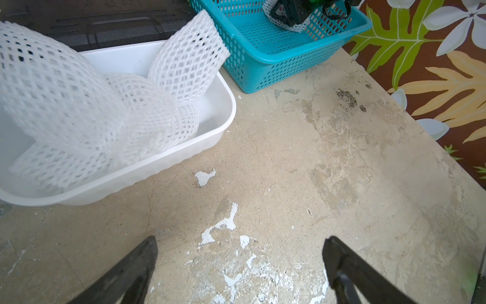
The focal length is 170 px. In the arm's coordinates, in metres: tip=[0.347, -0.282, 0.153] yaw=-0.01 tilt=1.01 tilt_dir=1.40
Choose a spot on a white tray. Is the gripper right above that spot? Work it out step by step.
White tray: at (130, 58)
Going straight down, the gripper lands at: (215, 251)
Offset right in the image ≈ -0.139 m
Offset up in the image ≈ 0.214 m
Image right, in the arm's axes = (cos(yaw), sin(yaw)) = (cos(-0.01), sin(-0.01)) = (1.000, -0.010)
Image up, in the arm's axes = (-sin(yaw), cos(yaw)) = (0.010, 1.000)
Move = offset right × image right + offset up × image up = -0.139 × (1.000, -0.010) + 0.214 × (0.010, 1.000) = (-0.137, 0.215) m
New position = tip + move = (0.347, -0.282) + (-0.137, 0.215) = (0.210, -0.067) m
Length of the move = √((-0.137)² + 0.215²) = 0.255 m
Lined up (within 0.02 m)? 0.255 ≥ 0.02, so no
